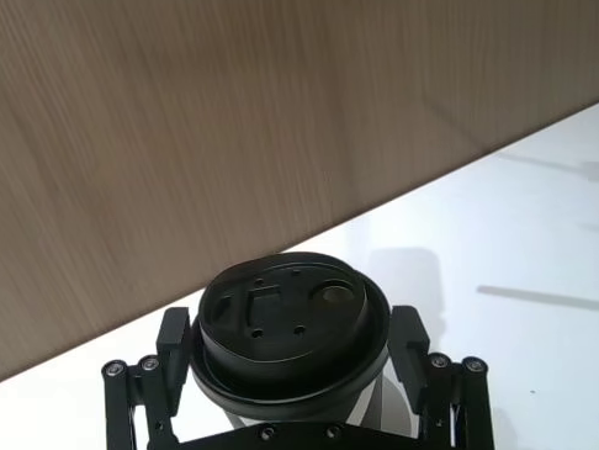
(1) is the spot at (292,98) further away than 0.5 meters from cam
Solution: nope
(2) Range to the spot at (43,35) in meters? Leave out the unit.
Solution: 0.286
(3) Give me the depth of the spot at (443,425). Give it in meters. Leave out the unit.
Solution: 0.132
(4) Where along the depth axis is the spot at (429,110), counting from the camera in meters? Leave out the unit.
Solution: 0.460
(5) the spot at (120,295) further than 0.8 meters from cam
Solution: nope
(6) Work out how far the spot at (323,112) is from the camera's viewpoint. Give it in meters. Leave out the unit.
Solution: 0.405
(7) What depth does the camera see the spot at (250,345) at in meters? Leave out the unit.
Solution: 0.165
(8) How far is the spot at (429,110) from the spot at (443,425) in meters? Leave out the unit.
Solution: 0.375
